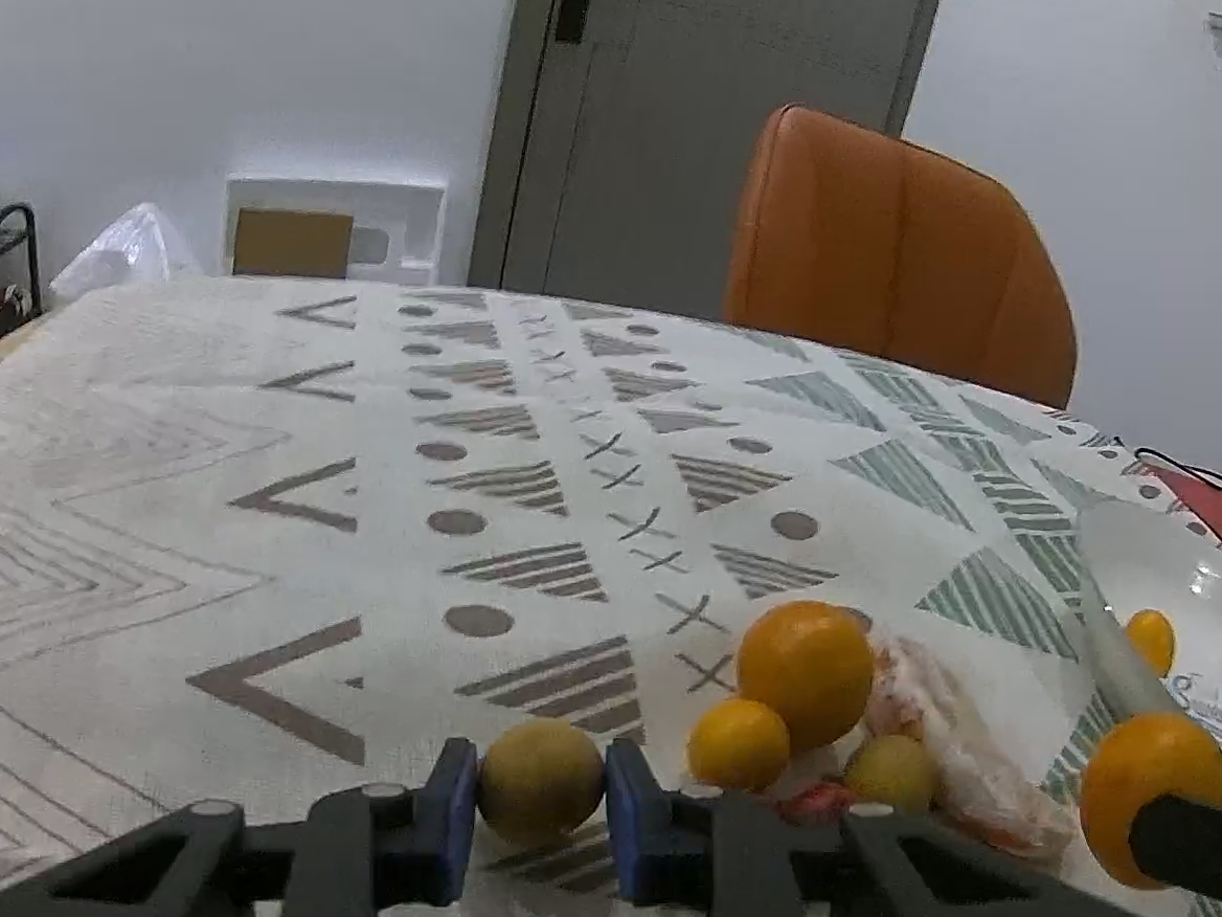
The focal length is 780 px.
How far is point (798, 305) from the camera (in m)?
0.633
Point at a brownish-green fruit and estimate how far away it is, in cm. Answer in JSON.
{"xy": [541, 781], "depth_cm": 14.0}
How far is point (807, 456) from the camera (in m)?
0.319
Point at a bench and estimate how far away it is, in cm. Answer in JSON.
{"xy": [136, 524], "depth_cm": 22.0}
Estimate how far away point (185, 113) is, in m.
1.261
